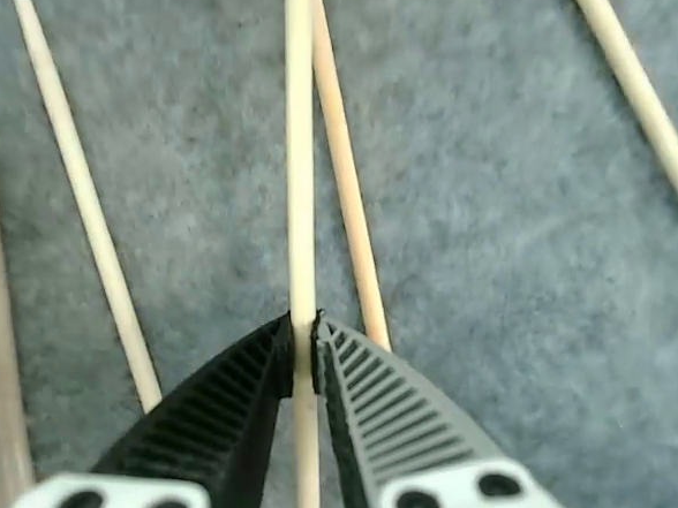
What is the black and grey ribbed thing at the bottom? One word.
Gripper
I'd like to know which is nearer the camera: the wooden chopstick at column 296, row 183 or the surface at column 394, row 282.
wooden chopstick at column 296, row 183
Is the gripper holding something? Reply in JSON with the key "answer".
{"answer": "yes"}
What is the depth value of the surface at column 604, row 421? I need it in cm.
13.9
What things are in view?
Several thin wooden sticks and a gripper's two ribbed fingers are in view over a mottled grey surface.
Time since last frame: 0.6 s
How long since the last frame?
It has been 0.6 s since the last frame.
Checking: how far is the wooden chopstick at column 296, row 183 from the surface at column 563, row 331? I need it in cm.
8.1
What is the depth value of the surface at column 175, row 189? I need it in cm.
15.2
